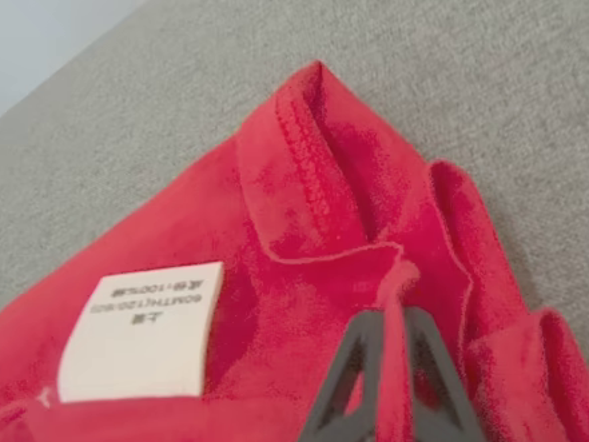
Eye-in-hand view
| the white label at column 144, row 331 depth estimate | 14.3cm |
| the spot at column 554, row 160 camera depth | 13.1cm |
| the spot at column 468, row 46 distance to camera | 16.8cm |
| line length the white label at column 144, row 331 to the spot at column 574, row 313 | 8.7cm |
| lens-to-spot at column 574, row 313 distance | 11.1cm |
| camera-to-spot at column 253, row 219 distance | 14.4cm |
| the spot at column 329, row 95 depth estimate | 16.0cm |
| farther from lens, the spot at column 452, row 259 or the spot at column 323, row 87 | the spot at column 323, row 87 |
